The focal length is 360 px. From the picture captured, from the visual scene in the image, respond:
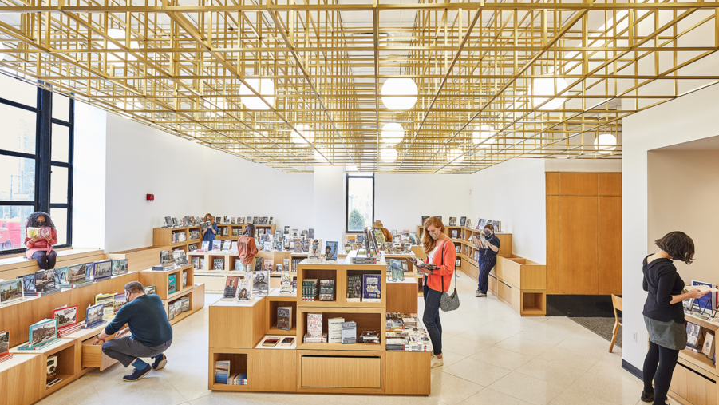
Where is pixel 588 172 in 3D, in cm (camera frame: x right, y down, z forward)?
(476, -61, 735)

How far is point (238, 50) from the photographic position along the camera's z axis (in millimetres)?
2743

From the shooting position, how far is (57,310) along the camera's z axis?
448 centimetres

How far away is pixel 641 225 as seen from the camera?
448 cm

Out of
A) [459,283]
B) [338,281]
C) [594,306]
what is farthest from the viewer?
[459,283]

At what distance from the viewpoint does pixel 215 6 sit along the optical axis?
7.30ft

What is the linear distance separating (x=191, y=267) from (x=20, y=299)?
10.2ft

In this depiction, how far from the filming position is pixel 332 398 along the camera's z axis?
4.01 meters

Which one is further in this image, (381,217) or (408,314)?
(381,217)

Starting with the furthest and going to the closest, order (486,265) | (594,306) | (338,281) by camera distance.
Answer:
(486,265) > (594,306) > (338,281)

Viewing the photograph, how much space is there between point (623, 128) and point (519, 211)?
4024 millimetres

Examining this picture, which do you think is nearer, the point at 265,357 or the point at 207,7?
the point at 207,7

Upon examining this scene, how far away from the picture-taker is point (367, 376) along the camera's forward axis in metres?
4.05

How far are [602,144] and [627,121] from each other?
27.8 inches

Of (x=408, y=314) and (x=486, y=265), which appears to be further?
(x=486, y=265)

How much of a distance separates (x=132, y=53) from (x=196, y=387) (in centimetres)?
360

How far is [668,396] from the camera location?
13.4 ft

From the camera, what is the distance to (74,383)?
433 cm

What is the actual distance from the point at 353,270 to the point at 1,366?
3.58 meters

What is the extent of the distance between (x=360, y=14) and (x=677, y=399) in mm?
6902

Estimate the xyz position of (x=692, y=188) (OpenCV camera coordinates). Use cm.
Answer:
(416, -17, 440)

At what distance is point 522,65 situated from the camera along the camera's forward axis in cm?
378

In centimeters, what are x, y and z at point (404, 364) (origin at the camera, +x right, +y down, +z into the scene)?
(51, 180, 402)
